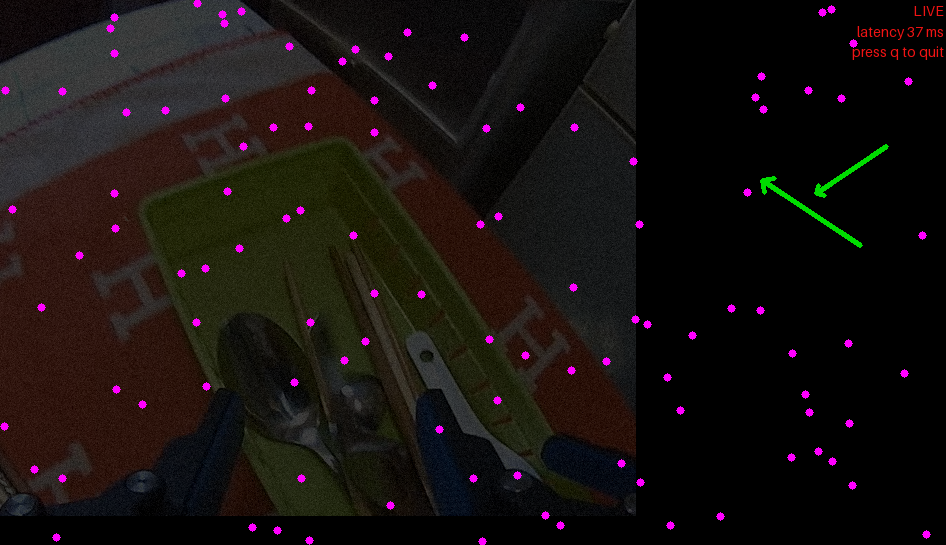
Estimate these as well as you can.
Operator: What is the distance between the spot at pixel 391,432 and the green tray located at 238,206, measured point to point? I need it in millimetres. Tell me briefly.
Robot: ~138 mm
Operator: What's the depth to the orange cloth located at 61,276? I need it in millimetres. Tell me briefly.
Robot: Somewhere near 211 mm.
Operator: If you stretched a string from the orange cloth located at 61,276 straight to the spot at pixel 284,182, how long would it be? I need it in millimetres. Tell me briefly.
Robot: Roughly 135 mm in a straight line.
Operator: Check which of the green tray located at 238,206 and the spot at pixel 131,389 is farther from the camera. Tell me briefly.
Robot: I'd go with the green tray located at 238,206.
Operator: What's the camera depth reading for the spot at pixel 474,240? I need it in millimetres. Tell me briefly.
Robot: 265 mm, roughly.
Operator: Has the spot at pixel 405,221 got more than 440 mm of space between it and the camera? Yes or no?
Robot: No.
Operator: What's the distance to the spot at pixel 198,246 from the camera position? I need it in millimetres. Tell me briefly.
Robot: The spot at pixel 198,246 sits about 227 mm away.
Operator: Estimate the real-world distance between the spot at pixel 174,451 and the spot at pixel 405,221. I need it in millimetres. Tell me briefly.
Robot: roughly 152 mm
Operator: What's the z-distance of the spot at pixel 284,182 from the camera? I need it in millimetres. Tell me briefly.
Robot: Roughly 228 mm.
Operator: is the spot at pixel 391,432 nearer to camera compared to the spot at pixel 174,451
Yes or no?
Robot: No.
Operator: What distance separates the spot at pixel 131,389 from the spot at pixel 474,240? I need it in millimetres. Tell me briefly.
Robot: Approximately 218 mm.
